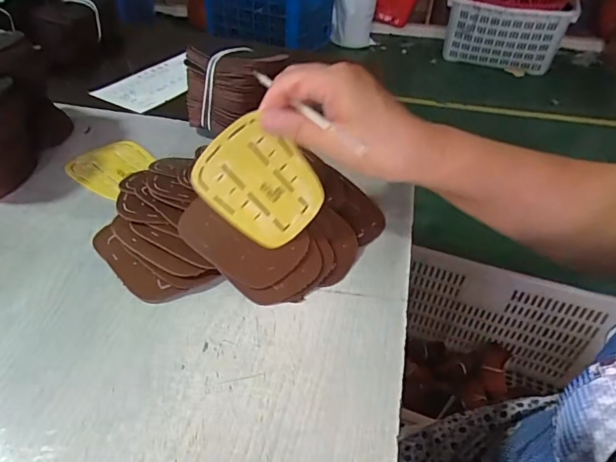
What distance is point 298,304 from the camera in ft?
1.073

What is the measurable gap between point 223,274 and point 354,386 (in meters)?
0.121

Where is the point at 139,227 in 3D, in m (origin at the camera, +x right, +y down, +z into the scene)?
(-0.130, -0.003, 0.347)

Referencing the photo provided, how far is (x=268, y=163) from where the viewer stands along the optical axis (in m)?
0.344

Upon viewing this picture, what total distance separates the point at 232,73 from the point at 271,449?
1.069 feet

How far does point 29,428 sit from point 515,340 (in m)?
1.117

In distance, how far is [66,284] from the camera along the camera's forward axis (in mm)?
327

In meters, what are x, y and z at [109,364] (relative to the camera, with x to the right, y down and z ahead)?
(-0.125, 0.084, 0.281)

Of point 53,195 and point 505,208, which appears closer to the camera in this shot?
point 505,208

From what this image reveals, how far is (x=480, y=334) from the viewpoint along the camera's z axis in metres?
1.164

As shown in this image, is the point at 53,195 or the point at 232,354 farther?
the point at 53,195

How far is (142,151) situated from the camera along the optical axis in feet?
1.517

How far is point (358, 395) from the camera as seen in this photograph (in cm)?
27.8

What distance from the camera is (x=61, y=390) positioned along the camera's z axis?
26.4 centimetres

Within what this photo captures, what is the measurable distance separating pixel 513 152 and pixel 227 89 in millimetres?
260

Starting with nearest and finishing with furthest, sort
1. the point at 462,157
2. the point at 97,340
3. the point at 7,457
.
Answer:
1. the point at 7,457
2. the point at 97,340
3. the point at 462,157

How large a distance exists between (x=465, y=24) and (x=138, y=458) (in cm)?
266.7

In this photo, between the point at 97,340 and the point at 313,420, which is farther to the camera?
the point at 97,340

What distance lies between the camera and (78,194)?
0.406 m

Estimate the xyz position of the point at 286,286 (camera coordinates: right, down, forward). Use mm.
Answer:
(-16, 40, 332)

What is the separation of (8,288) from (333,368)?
23.8 centimetres

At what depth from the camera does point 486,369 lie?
1133 mm

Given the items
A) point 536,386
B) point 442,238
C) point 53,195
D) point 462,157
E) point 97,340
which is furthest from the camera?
point 536,386
